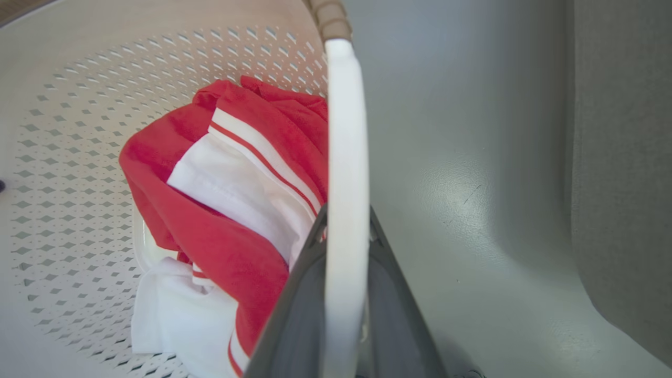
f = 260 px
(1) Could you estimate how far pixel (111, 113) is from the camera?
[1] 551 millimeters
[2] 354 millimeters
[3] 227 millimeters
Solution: 3
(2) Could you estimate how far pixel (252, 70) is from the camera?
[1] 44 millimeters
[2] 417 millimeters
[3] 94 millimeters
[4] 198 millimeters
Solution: 4
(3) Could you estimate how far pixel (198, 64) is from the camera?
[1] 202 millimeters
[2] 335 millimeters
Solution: 1
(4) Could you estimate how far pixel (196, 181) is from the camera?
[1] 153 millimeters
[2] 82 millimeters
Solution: 1
